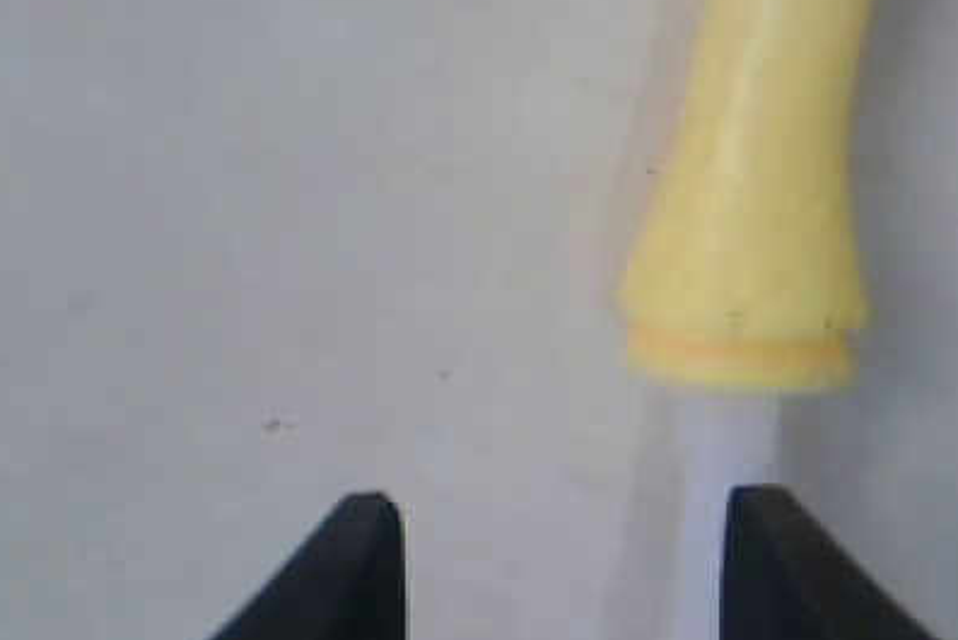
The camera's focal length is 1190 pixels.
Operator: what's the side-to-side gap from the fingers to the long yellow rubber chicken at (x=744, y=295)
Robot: 1.1 in right
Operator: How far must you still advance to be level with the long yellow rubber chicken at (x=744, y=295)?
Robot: 2.6 in
